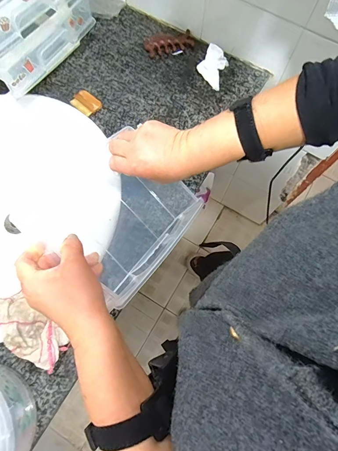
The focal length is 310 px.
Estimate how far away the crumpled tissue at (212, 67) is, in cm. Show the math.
Edge pixels: (222, 50), (204, 80)
True span ≈ 7.5 cm
Span in pixels = √((222 − 204)² + (80 − 50)²) = 35 px
Depth = focal length × true span ÷ span in pixels = 310 × 7.5 ÷ 35 = 66.4 cm
